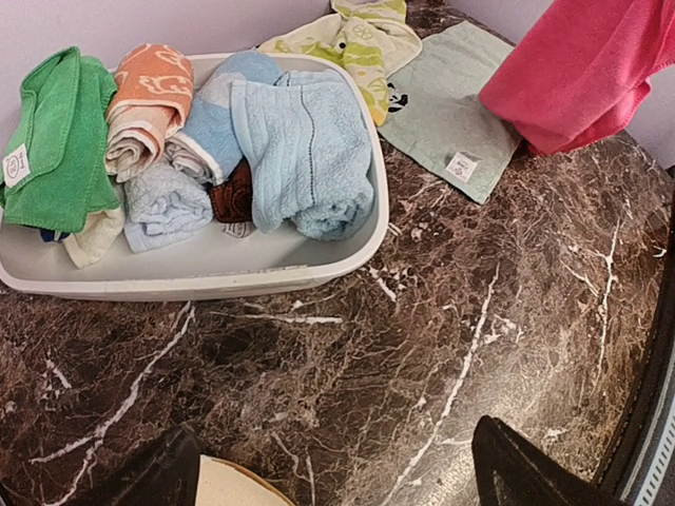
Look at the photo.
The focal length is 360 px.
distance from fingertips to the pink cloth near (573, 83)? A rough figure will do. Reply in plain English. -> The pink cloth near (573, 83) is located 0.43 meters from the end effector's fingertips.
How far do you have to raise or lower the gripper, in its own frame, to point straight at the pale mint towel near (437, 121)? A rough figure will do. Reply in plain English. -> In the end effector frame, the vertical misalignment between the approach axis and the pale mint towel near (437, 121) is 0.07 meters up.
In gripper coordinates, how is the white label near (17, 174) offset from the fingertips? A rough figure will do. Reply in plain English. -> To land the fingertips on the white label near (17, 174), translate the gripper 0.24 meters to the left, 0.06 meters up and 0.14 meters forward.
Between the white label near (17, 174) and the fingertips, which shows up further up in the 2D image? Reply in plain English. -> In the 2D image, the white label near (17, 174) appears further up.
